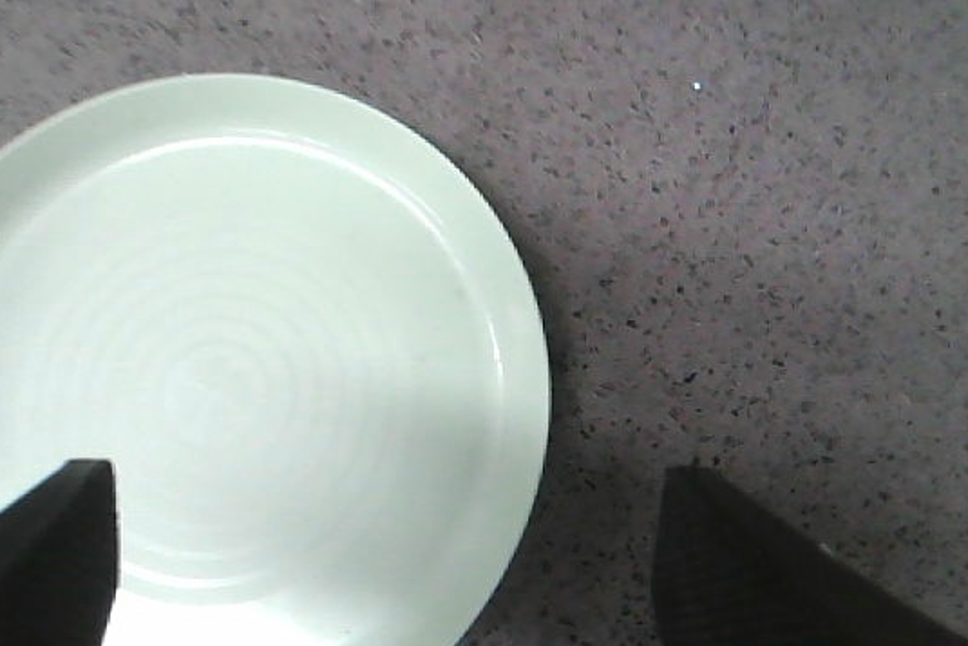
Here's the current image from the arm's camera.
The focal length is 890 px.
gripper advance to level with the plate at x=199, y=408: 13 cm.
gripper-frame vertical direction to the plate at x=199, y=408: Down.
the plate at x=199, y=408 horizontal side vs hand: Left.
